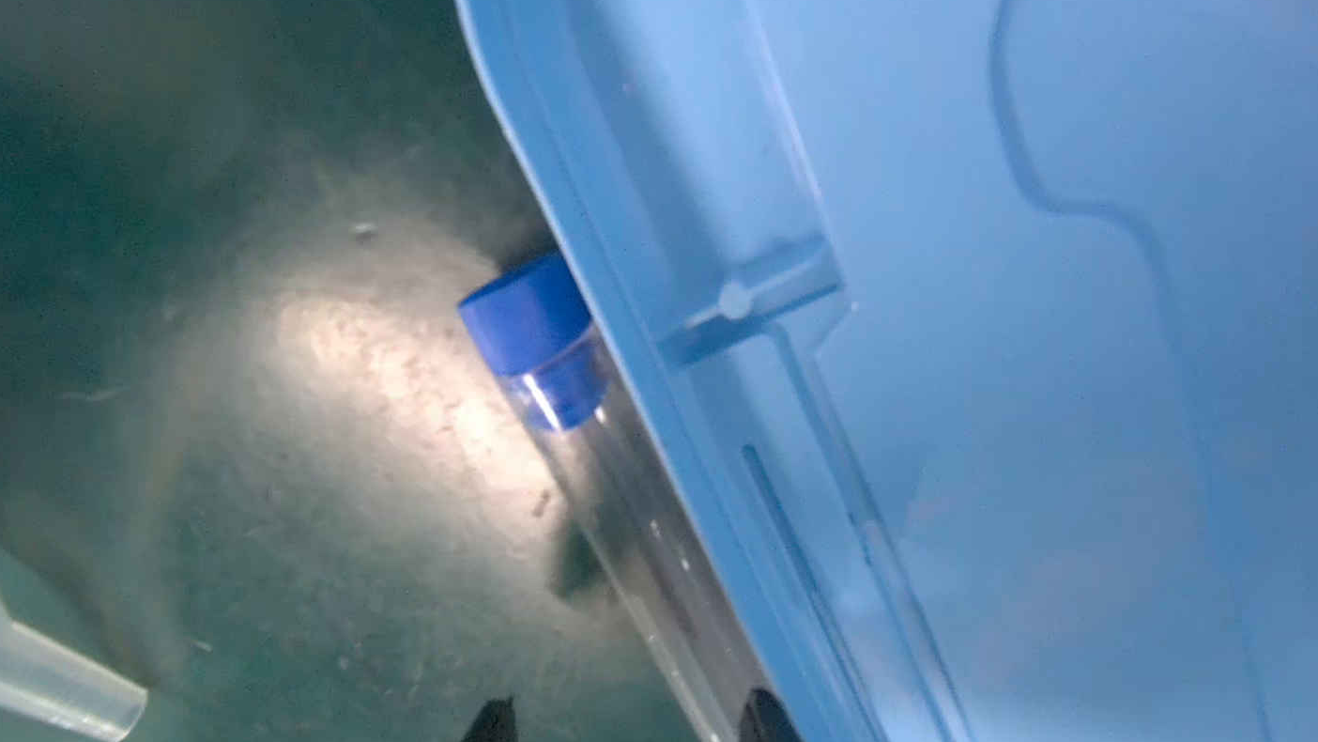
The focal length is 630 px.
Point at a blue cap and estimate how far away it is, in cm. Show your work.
Location: (534, 338)
Opposite edges: (505, 273), (581, 426)
Size in pixels = √((581 - 505)² + (426 - 273)²) = 171 px
True size ≈ 2.3 cm
Distance from the camera = focal length · true size / size in pixels = 630 · 2.3 / 171 = 8.5 cm
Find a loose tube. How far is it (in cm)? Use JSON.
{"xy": [627, 533], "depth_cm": 10.3}
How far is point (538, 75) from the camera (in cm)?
7.9
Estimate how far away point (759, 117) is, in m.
0.078
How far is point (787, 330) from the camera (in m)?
0.084
